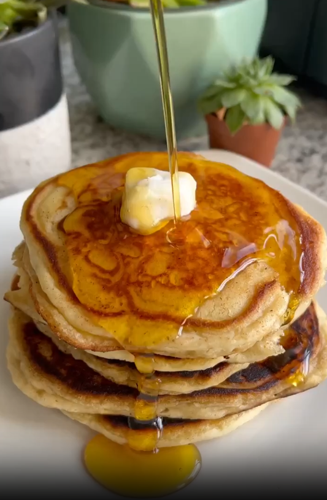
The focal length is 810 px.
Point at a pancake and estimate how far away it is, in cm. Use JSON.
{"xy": [65, 333], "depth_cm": 35.3}
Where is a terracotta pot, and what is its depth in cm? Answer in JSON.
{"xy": [244, 139], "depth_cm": 52.0}
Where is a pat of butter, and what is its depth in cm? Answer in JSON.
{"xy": [154, 198], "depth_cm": 36.6}
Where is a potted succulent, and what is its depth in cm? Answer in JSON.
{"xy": [249, 110], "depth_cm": 50.2}
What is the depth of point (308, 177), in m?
0.553
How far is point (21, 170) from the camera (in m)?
0.498
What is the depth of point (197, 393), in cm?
37.1
